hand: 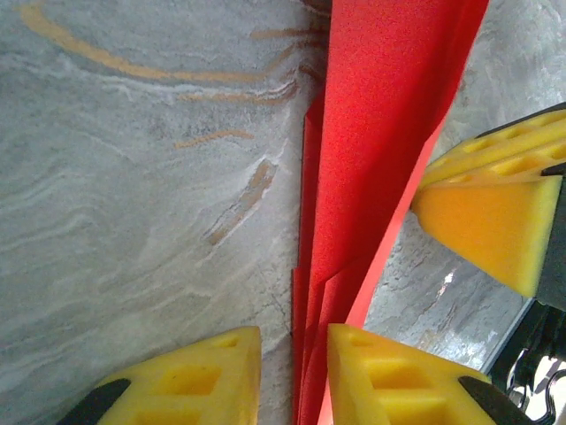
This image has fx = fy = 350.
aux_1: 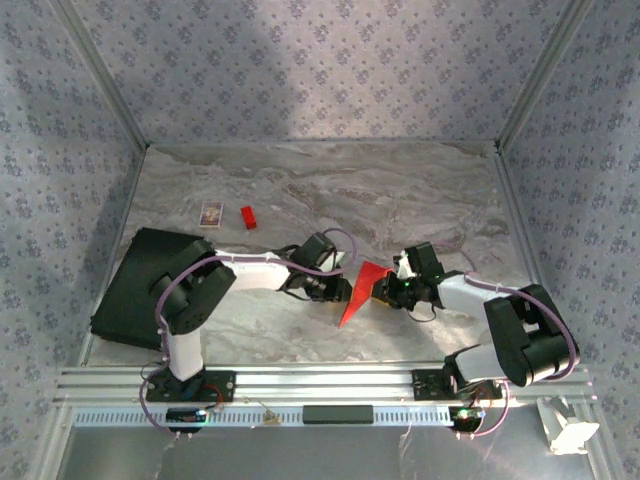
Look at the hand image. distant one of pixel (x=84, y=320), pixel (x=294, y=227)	pixel (x=294, y=227)
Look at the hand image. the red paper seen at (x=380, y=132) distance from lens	103 millimeters
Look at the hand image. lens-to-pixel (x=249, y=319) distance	91 millimeters
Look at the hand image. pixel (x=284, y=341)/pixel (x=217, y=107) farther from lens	pixel (x=284, y=341)
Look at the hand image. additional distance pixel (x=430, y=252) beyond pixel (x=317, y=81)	59 millimeters
